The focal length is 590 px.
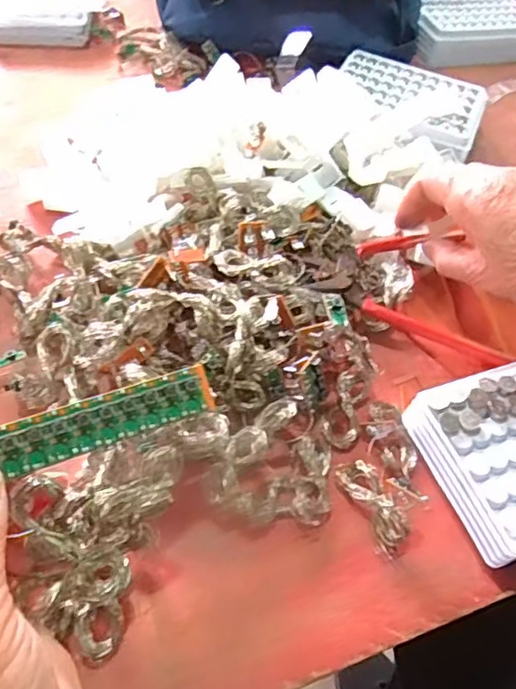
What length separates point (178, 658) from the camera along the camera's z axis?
0.267 metres

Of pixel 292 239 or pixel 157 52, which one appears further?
pixel 157 52

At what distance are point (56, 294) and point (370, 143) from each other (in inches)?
10.31

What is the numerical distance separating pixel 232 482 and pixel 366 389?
105mm

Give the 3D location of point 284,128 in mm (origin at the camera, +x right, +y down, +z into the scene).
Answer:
(19, -161, 447)

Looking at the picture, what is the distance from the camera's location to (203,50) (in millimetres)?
550

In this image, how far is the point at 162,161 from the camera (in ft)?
1.455

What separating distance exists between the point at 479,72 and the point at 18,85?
0.447 meters

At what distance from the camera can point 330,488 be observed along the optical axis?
31.7cm

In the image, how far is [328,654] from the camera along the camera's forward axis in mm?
271

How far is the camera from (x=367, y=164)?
1.461 feet

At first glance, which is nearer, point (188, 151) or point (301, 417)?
point (301, 417)

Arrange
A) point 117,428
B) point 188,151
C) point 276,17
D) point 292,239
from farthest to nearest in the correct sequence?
point 276,17 → point 188,151 → point 292,239 → point 117,428

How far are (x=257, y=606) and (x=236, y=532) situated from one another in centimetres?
3.7

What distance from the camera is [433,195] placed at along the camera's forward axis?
365 millimetres

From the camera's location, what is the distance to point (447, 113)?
495mm

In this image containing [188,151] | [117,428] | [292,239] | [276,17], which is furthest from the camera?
[276,17]

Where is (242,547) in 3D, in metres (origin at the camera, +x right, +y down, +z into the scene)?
(-0.008, 0.103, 0.298)

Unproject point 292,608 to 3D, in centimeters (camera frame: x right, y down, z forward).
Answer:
(1.7, 12.8, 28.3)

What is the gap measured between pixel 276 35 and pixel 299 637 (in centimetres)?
49.9

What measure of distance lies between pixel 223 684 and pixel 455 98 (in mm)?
474

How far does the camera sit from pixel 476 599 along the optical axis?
0.971ft

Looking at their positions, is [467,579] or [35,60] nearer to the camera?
[467,579]
